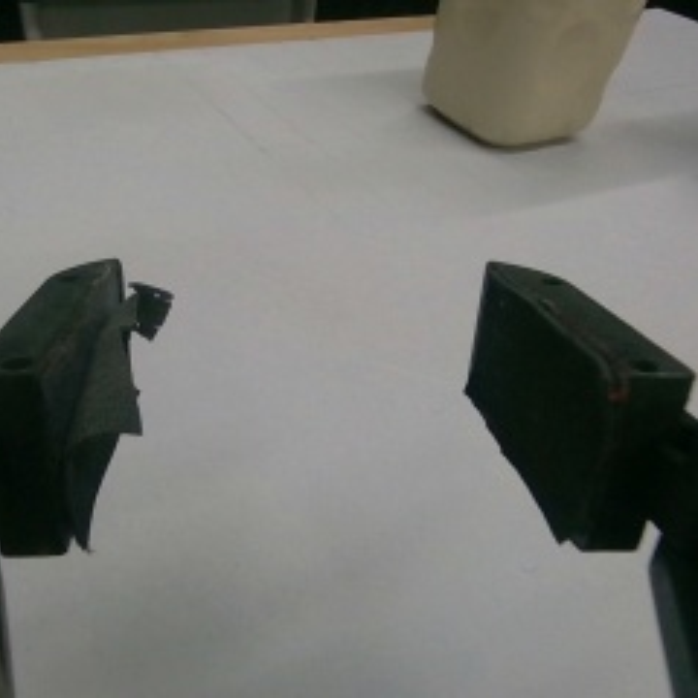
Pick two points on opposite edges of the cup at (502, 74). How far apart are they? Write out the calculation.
Physical span ≈ 9.7 cm
Opposite edges: (426, 74), (612, 74)
Span in the image = 612 − 426 = 186 px
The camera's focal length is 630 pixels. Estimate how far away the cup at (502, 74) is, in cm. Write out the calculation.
Distance from the camera = focal length × physical span ÷ span in the image = 630 × 9.7 ÷ 186 = 32.9 cm
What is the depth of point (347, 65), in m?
0.432
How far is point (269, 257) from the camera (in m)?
0.252
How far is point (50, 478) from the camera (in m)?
0.079
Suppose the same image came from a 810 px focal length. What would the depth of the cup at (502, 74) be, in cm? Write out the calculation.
Distance from the camera = focal length × physical span ÷ span in the image = 810 × 9.7 ÷ 186 = 42.2 cm
